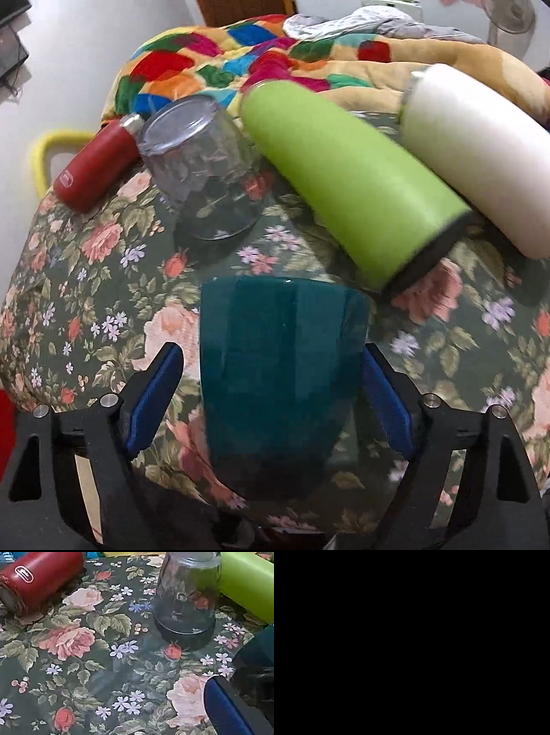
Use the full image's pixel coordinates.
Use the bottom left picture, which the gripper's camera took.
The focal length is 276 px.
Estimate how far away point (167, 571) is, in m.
0.26
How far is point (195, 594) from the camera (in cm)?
25.1
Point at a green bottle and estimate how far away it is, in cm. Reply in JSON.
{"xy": [263, 583], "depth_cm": 25.6}
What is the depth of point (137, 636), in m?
0.28
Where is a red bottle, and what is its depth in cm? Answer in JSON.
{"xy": [44, 574], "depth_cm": 30.7}
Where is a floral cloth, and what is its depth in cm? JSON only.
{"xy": [53, 673], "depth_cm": 25.8}
